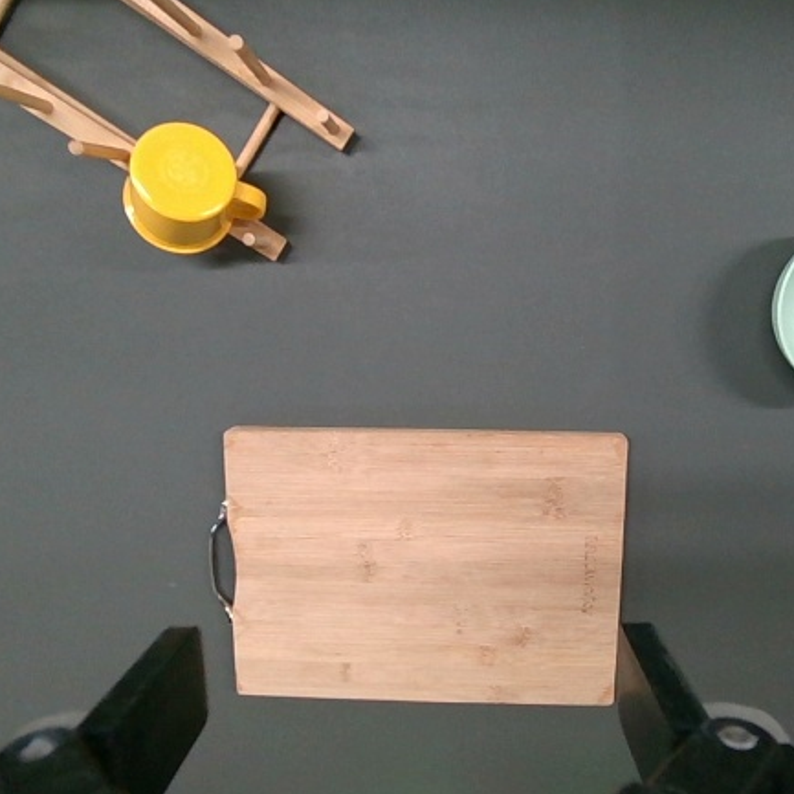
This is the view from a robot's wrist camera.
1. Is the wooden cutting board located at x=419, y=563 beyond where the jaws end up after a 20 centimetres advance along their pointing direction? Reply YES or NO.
YES
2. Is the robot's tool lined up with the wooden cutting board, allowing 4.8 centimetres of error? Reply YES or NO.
NO
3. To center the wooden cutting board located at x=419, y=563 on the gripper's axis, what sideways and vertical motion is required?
2.4 centimetres left and 11.1 centimetres down
